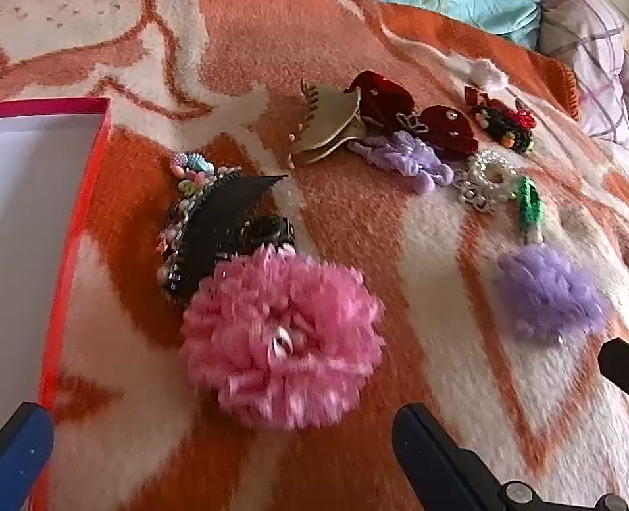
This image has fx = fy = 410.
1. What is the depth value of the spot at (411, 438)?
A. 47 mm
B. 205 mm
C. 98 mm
C
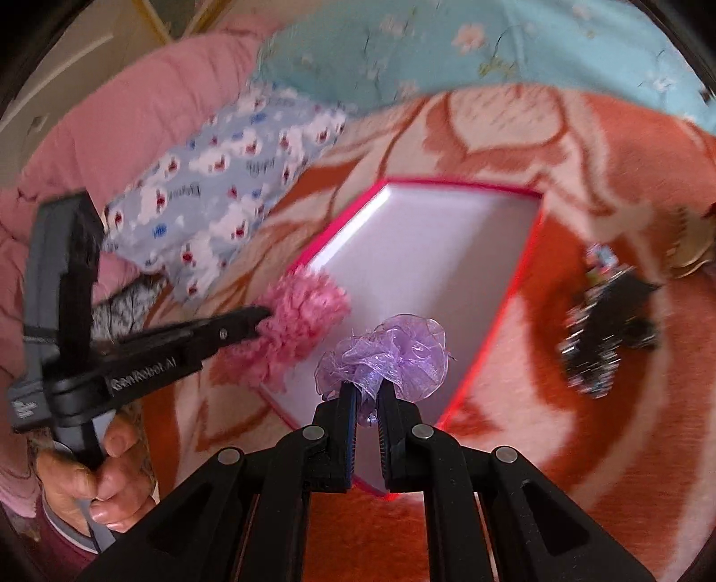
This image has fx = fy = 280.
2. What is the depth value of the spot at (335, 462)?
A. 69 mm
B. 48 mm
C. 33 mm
A
